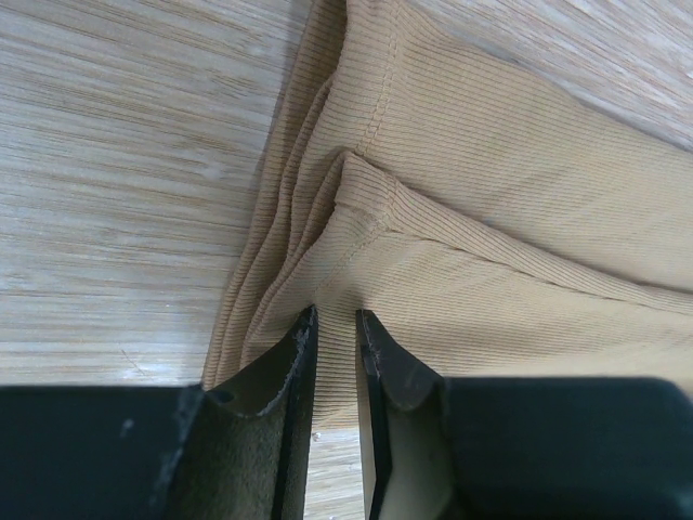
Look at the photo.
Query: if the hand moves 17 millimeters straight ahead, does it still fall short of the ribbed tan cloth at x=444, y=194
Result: yes
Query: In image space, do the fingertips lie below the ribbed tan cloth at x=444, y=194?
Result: Yes.
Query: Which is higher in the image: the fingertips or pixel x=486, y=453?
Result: In the image, the fingertips appear higher than pixel x=486, y=453.
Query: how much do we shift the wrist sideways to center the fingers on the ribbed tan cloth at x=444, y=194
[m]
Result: Probably 0.038 meters to the right.
